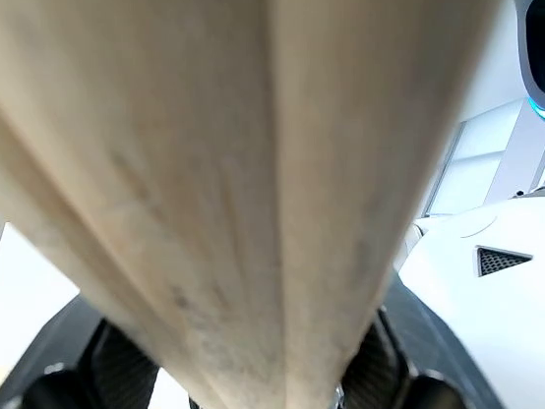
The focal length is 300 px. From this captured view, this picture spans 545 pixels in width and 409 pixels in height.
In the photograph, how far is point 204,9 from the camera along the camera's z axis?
3.0 centimetres

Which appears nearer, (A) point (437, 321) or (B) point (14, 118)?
(B) point (14, 118)

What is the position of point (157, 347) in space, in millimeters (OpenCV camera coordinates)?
(-24, 31, 61)

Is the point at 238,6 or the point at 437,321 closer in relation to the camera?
the point at 238,6

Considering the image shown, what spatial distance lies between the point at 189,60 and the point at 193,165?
0.011 m

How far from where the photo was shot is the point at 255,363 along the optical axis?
60mm

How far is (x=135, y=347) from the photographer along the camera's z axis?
62 millimetres

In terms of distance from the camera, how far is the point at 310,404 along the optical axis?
72 millimetres

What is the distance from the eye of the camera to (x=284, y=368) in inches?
2.44

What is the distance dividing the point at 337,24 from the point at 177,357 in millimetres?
65

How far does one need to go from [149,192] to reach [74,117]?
0.037 ft

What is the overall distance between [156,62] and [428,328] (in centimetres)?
6.7

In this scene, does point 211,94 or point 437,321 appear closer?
point 211,94

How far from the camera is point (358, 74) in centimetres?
3.4

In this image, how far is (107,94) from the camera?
0.106ft

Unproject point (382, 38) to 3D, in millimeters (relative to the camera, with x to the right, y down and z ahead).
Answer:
(11, -17, 33)

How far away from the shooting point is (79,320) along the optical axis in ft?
0.193

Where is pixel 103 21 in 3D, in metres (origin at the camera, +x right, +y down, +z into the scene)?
(-0.016, -0.018, 0.029)

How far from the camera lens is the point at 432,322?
0.063 meters
